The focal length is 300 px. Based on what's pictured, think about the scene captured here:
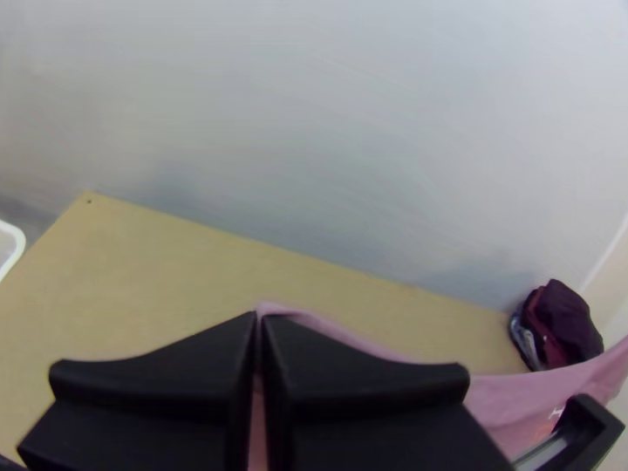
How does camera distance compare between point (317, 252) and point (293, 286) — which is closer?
point (293, 286)

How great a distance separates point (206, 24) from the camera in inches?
12.66

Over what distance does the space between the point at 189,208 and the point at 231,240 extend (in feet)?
0.355

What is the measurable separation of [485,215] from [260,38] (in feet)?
1.713

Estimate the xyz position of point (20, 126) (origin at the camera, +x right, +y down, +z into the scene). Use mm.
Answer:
(-542, -220, 336)

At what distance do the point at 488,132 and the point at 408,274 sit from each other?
0.332 meters

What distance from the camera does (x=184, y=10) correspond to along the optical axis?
0.301 metres

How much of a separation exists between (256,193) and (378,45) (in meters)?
0.306

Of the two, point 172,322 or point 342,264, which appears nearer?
point 172,322

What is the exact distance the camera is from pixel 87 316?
0.251 m

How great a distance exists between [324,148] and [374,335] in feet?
0.945

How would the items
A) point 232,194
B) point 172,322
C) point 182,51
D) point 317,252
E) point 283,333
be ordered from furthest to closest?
point 317,252 > point 232,194 > point 182,51 > point 172,322 > point 283,333

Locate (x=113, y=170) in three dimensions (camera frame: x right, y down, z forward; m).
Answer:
(-0.341, -0.117, 0.429)

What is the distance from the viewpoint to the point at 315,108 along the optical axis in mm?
415

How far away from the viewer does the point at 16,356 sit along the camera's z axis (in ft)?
0.552

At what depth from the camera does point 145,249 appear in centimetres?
36.3

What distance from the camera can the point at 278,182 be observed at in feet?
1.571

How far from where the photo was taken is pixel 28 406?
144 mm

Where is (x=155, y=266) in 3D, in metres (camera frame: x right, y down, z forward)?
(-0.204, 0.040, 0.350)

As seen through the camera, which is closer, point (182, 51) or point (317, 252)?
point (182, 51)

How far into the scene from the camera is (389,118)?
431 millimetres

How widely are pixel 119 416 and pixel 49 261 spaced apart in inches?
15.17

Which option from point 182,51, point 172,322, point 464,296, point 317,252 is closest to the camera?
point 172,322
